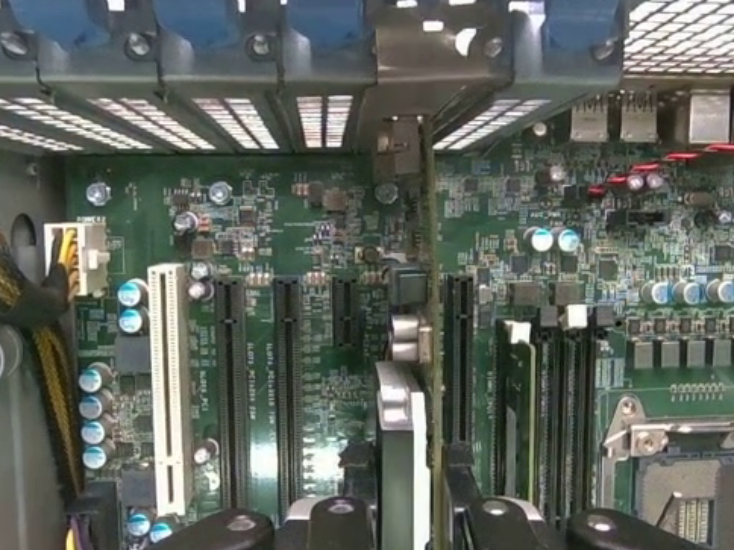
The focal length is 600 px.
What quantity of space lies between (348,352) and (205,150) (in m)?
0.086

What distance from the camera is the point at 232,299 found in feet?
0.698

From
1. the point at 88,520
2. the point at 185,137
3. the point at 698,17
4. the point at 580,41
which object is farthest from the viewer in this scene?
the point at 88,520

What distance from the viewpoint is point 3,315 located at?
5.78 inches

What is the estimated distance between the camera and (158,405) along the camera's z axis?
0.202 meters

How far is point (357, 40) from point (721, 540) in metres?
0.243

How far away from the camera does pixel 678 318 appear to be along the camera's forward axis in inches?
8.92

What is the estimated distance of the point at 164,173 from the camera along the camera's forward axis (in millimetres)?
209

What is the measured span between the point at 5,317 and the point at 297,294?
0.307 feet

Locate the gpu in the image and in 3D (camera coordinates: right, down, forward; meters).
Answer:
[401,502], at (0.007, 0.049, 0.129)

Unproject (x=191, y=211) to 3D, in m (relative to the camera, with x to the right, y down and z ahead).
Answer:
(-0.062, -0.023, 0.211)

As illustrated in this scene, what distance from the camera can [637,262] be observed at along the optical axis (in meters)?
0.223

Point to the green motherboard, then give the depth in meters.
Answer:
[302,221], 0.214 meters

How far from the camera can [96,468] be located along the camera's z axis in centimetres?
21.3

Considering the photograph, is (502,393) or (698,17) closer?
(698,17)

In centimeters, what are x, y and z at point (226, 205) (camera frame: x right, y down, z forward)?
(-5.0, -2.5, 21.2)

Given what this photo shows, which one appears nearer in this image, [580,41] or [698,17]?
[580,41]

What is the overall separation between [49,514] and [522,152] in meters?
0.208

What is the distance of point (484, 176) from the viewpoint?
0.217 m
